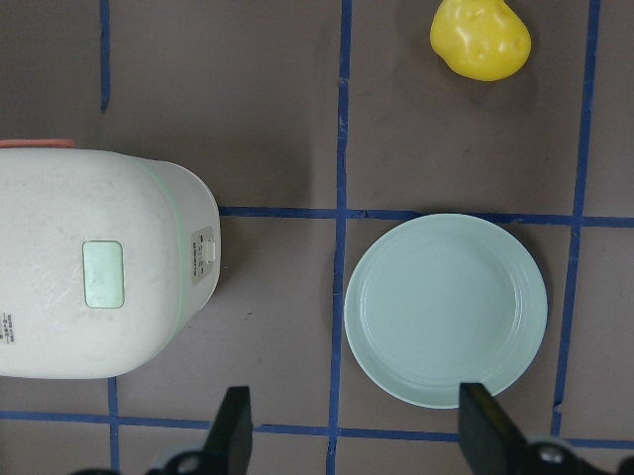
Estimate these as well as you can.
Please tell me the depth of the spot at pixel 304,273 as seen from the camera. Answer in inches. 19.2
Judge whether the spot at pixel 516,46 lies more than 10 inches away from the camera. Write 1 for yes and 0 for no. 1
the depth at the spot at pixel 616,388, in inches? 19.2
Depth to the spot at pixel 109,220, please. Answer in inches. 11.9
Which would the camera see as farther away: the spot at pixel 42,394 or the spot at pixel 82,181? spot at pixel 42,394
